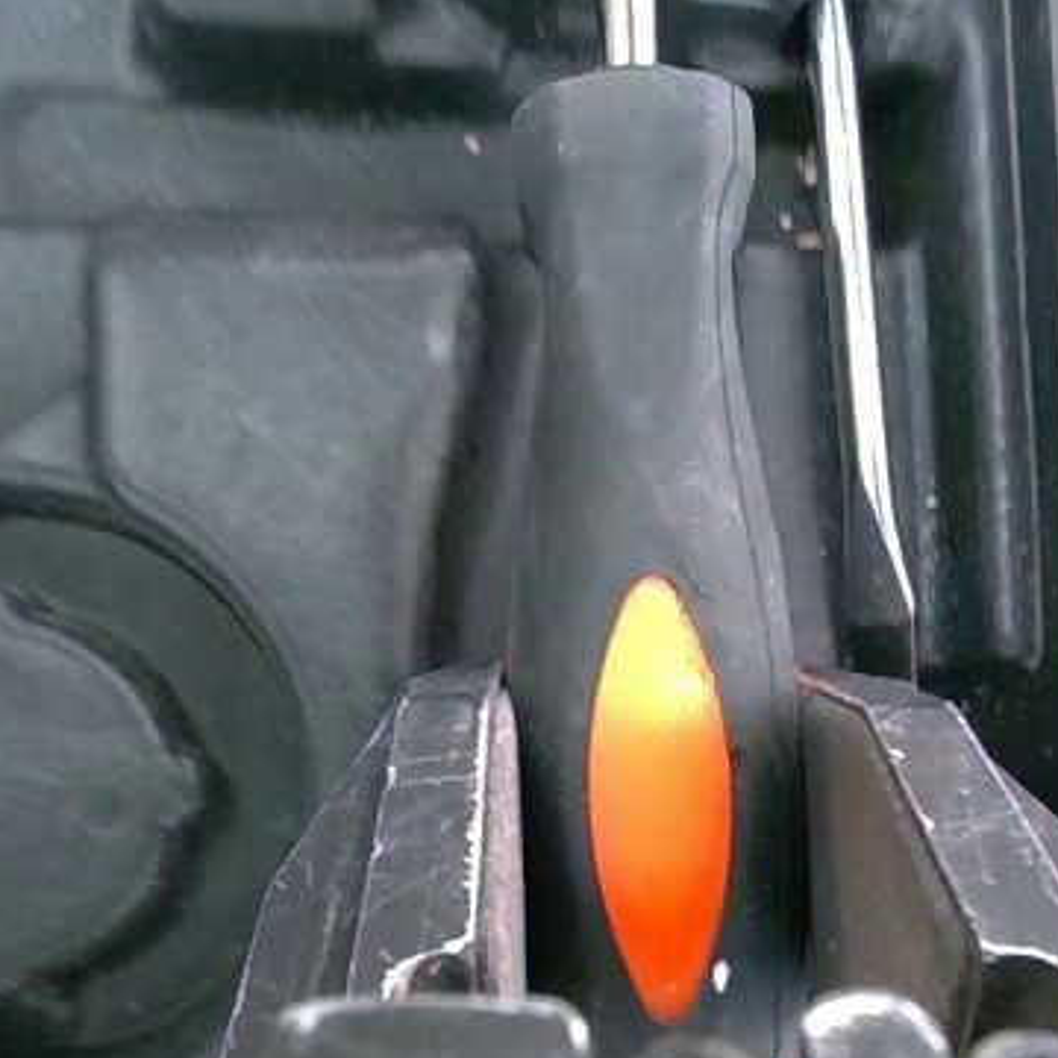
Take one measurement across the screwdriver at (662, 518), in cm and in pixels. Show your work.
Real span: about 1.9 cm
Edge pixels: (524, 526), (768, 512)
Span in pixels = sqrt((768 - 524)^2 + (526 - 512)^2) = 244 px
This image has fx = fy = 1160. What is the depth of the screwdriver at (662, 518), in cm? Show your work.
Depth = focal length * real span / span in pixels = 1160 * 1.9 / 244 = 9.0 cm
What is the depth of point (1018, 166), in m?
0.111
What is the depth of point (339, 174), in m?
0.104
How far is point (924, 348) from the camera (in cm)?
11.4
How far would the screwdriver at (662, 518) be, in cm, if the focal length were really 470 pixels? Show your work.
Depth = focal length * real span / span in pixels = 470 * 1.9 / 244 = 3.7 cm
